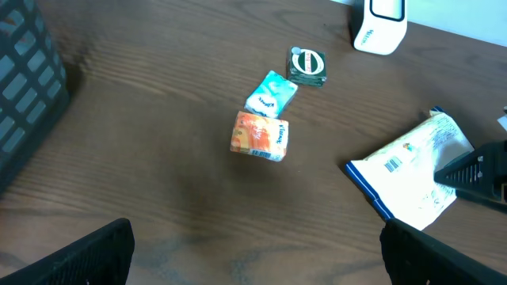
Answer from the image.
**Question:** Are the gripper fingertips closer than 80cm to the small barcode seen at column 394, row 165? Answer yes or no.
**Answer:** yes

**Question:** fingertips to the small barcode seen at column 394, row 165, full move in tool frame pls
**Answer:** right: 19.3cm; down: 11.4cm; forward: 23.6cm

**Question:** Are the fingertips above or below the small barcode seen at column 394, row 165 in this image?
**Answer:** below

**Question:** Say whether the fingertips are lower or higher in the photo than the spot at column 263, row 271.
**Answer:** higher

